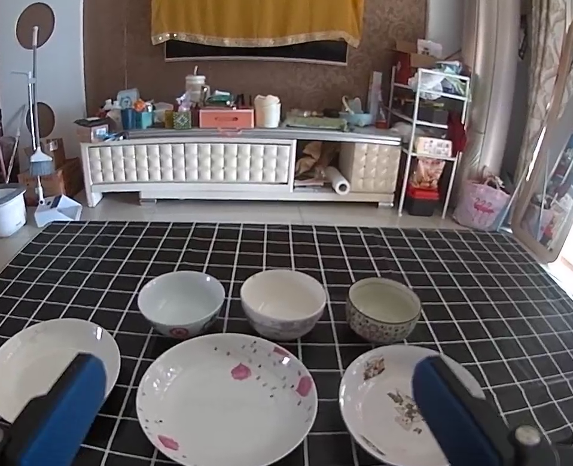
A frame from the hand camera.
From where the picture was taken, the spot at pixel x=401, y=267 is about 26.5 inches away.
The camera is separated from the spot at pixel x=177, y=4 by 66.7 inches.
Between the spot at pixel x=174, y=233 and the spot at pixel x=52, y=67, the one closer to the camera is the spot at pixel x=174, y=233.
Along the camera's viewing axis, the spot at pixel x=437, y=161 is 75.7 inches out.
